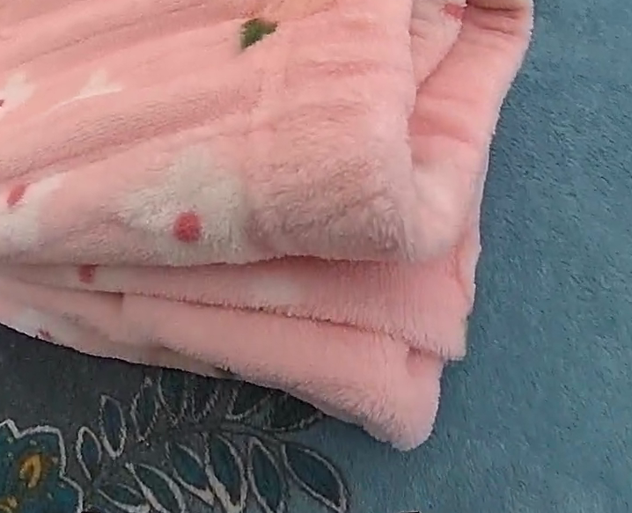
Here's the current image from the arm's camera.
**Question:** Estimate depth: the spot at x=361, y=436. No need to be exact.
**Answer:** 0.16 metres

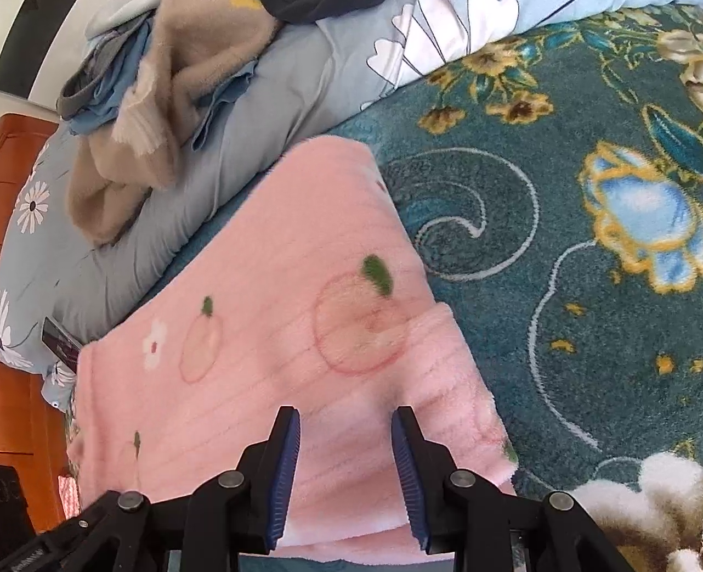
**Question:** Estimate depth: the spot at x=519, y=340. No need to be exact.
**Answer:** 0.14 metres

